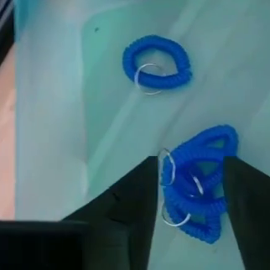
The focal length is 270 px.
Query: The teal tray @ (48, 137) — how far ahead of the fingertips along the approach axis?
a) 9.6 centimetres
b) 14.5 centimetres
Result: a
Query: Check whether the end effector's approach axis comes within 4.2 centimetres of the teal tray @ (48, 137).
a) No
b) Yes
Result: a
